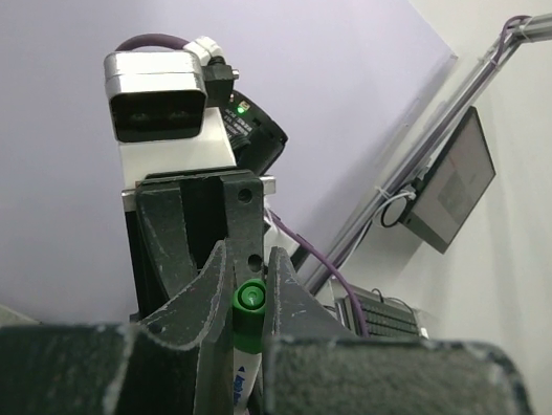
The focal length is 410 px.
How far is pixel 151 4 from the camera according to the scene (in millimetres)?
636

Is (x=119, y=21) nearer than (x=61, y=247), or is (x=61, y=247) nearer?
(x=119, y=21)

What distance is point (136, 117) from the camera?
17.9cm

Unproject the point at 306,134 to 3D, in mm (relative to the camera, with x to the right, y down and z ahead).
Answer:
(56, -135, 759)

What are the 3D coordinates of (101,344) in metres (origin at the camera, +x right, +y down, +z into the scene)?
(-0.014, 0.011, 0.033)

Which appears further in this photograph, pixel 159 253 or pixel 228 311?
pixel 159 253

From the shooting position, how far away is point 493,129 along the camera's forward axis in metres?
0.86

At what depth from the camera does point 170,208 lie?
0.18 meters

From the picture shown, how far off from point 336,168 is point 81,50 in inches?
18.98

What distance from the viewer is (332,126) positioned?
2.508 feet

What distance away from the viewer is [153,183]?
187 mm

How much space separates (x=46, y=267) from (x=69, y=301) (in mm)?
77

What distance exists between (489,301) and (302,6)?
0.82 metres

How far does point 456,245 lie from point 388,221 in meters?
0.40

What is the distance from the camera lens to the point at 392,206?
0.63 metres

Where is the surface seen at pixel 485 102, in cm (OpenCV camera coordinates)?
(42.8, -21.5, 83.3)

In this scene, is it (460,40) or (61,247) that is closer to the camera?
(61,247)

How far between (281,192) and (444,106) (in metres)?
0.33

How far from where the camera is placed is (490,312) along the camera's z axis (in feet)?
3.39

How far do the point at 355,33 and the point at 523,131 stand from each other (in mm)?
445

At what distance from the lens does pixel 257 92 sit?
71.7 centimetres

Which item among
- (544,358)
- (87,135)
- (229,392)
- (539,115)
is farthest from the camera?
(544,358)

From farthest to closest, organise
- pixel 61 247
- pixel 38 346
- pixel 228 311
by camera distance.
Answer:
pixel 61 247 > pixel 228 311 > pixel 38 346
